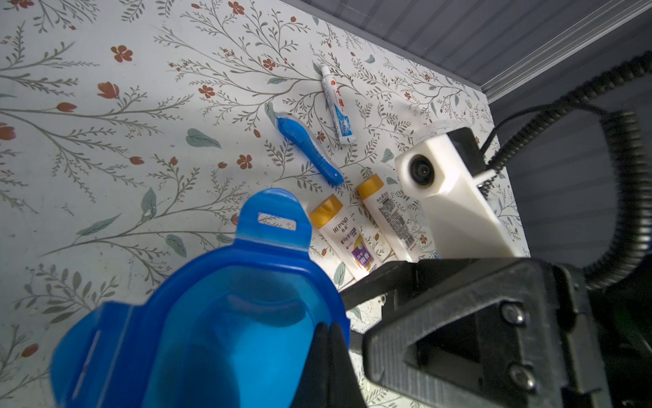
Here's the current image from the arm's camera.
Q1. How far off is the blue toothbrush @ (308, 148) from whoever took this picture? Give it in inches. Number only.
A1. 10.8

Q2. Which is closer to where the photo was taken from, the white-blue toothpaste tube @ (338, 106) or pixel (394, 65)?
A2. white-blue toothpaste tube @ (338, 106)

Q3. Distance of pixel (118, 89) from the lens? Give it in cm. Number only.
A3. 20.6

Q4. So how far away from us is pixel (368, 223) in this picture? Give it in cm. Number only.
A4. 30.8

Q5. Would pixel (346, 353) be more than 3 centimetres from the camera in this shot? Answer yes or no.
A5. Yes.

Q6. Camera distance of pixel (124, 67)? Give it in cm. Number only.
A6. 21.3

